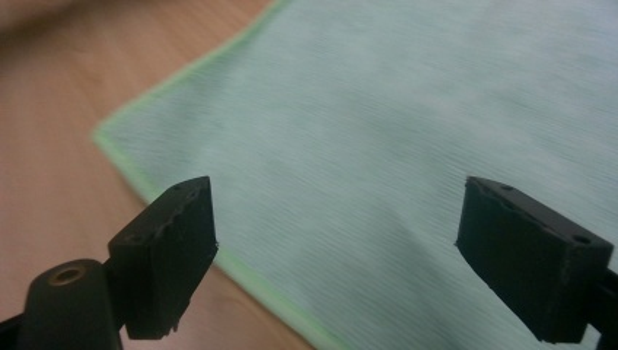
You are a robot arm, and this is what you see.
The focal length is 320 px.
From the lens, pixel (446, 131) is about 6.2 inches away.
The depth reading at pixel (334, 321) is 4.8 inches.
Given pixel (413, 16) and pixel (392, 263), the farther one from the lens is pixel (413, 16).
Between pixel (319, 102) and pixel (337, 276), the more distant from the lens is pixel (319, 102).
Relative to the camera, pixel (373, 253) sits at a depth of 5.2 inches.
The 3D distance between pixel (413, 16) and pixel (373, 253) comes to 6.1 inches.
